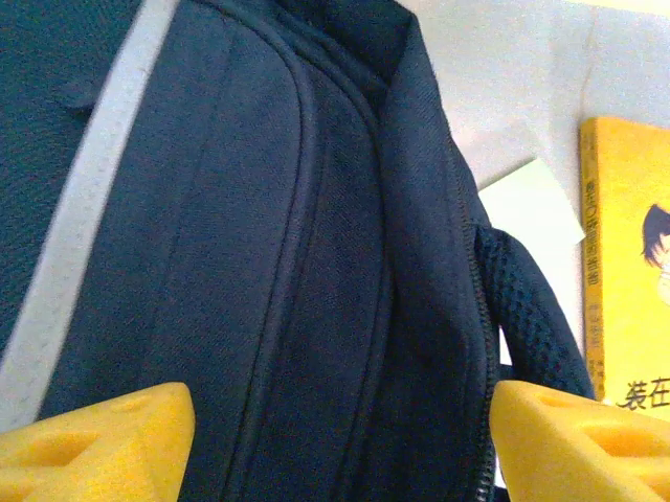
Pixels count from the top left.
**Please determine whether the surface at (622, 295) is closer to the camera than the surface at (228, 132).**
No

**How far is the surface at (203, 25) from me, looking through this camera, in inches? A rough figure will do.**
5 inches

**camera to the surface at (425, 93) distance pls
[inches] A rough figure will do.**
5 inches

**How far do you reckon the surface at (583, 275) is from the surface at (228, 132), in inches? A rough figure will do.**
8 inches

**how far away is the surface at (561, 69) from the camera in this shot
[inches] A rough figure will do.**
10 inches

**which one is more distant the surface at (223, 349) or the surface at (583, 275)**
The surface at (583, 275)

